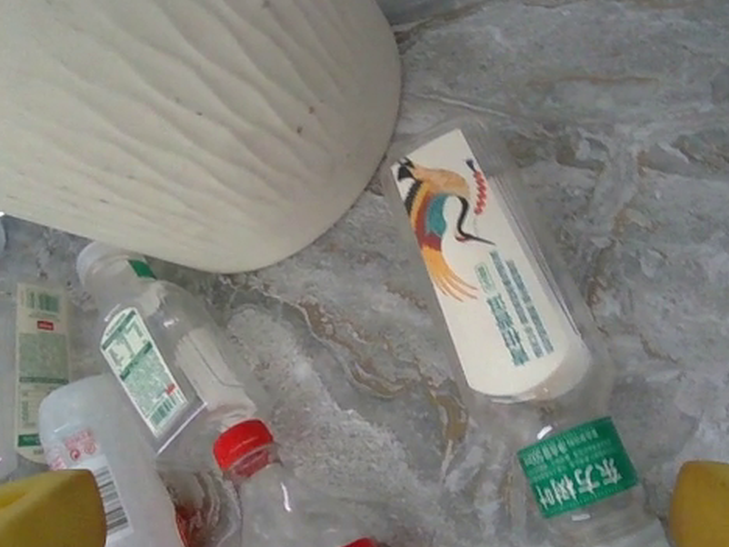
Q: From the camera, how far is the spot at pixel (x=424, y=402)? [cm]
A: 31.3 cm
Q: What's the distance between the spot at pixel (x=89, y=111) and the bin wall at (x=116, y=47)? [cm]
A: 2.7 cm
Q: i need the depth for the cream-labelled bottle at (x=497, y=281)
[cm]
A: 24.5 cm
